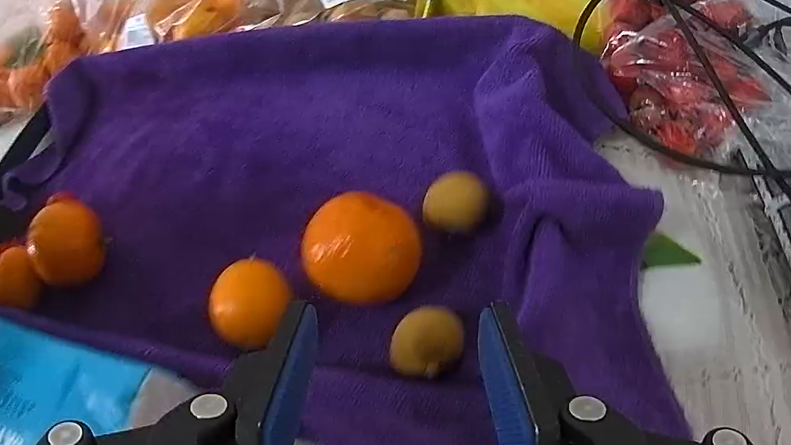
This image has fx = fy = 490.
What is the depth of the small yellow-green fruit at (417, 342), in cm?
16.8
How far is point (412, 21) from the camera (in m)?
0.267
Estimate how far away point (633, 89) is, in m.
0.228
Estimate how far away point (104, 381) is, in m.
0.122
